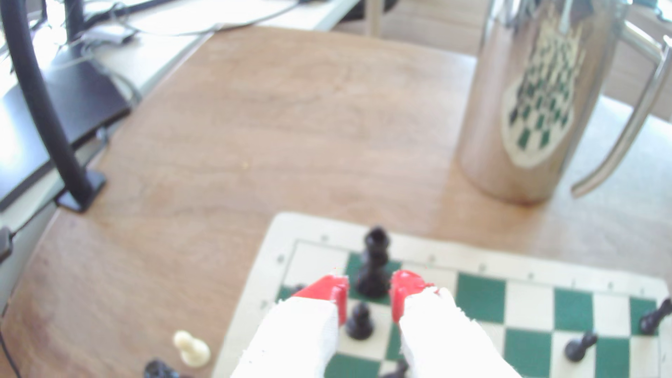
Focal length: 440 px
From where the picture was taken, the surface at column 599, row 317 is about 25.7 cm away.
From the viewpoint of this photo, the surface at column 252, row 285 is 27.6 cm away.
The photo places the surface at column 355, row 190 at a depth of 33.4 cm.
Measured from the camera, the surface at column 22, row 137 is 36.8 cm away.
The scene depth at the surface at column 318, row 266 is 28.8 cm.
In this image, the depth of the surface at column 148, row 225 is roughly 30.6 cm.
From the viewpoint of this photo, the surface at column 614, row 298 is 26.6 cm away.
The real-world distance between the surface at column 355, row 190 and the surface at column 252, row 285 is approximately 11.0 cm.
